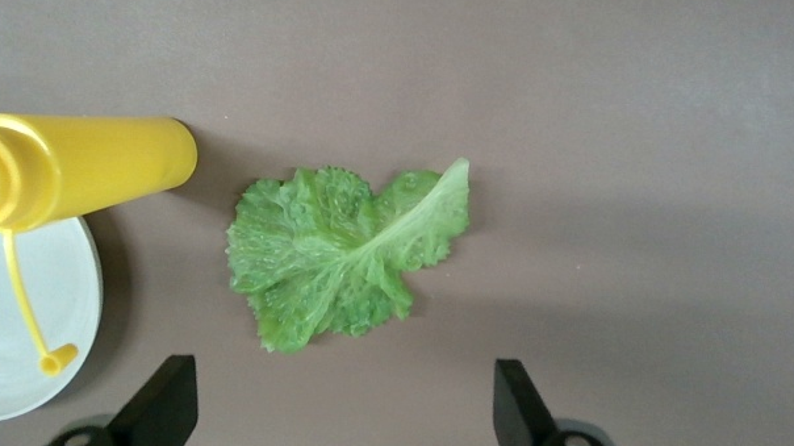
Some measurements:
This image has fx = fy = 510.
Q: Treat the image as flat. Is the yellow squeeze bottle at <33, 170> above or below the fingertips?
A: The yellow squeeze bottle at <33, 170> appears above the fingertips in the image.
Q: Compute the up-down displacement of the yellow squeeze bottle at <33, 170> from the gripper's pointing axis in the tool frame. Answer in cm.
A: You need 6.2 centimeters up.
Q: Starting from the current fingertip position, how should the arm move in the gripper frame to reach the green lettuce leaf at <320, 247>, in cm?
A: That's 2.7 centimeters left, 0.4 centimeters up and 15.2 centimeters forward.
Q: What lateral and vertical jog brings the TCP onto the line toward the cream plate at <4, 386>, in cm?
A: The offset is 25.2 centimeters left and 10.1 centimeters down.
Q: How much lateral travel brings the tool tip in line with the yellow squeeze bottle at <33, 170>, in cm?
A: 12.4 centimeters left, more or less.
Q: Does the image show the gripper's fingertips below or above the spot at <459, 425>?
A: The gripper's fingertips appear above the spot at <459, 425> in the image.
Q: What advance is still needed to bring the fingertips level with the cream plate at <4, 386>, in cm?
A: I'd say 17.9 centimeters.
